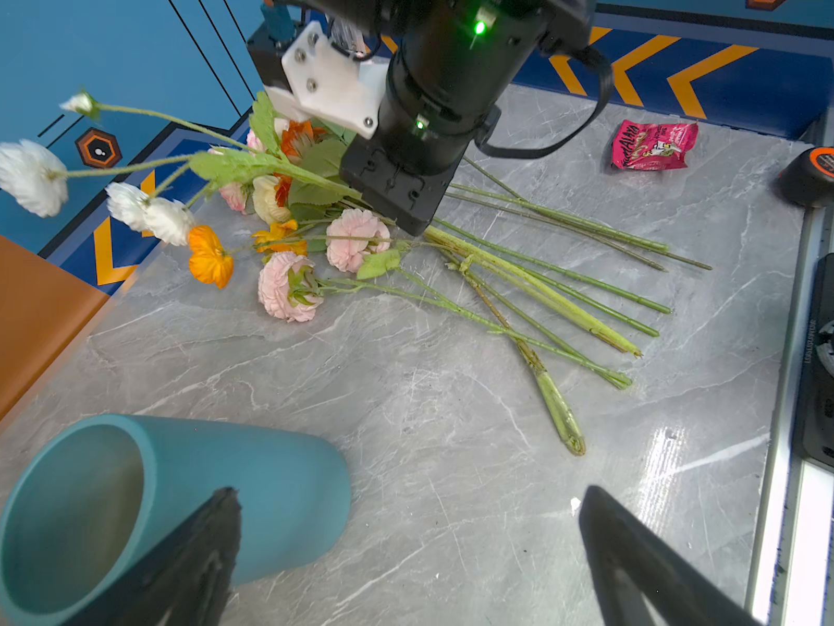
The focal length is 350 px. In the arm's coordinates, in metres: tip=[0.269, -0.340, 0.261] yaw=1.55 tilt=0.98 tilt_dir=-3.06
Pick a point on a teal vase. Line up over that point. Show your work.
Teal vase: pixel (276, 487)
Going straight down, the gripper lands at: (451, 511)
Gap right in the image ≈ -0.096 m
Gap up in the image ≈ 0.013 m
Image right, in the arm's axes = (cos(yaw), sin(yaw)) = (cos(1.55), sin(1.55)) = (0.021, 1.000)
Image up, in the arm's axes = (-sin(yaw), cos(yaw)) = (-1.000, 0.021)
Move = gap right · image right + gap up · image up = -0.096 · (0.021, 1.000) + 0.013 · (-1.000, 0.021) = (-0.015, -0.096) m
Target = tip + move = (0.269, -0.340) + (-0.015, -0.096) = (0.254, -0.436) m
Length of the move = √((-0.015)² + (-0.096)²) = 0.097 m
Lined up to begin with (within 0.02 m)? 0.097 ≥ 0.02, so no
